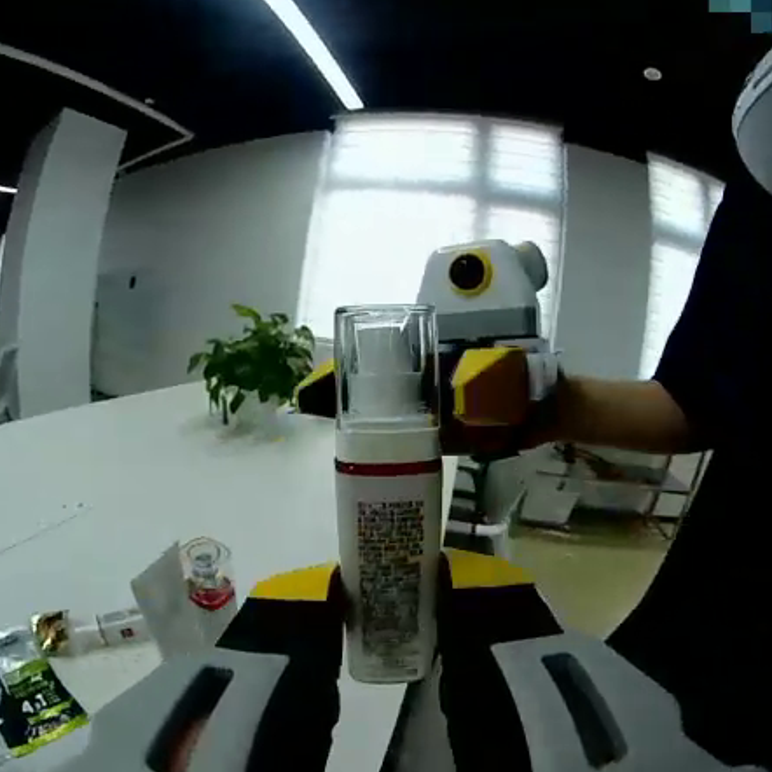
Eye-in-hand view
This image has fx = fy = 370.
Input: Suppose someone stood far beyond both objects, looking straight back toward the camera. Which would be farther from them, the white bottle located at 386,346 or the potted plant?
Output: the white bottle
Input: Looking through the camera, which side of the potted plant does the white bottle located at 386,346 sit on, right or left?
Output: right
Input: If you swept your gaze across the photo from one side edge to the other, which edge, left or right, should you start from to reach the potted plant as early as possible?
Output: left
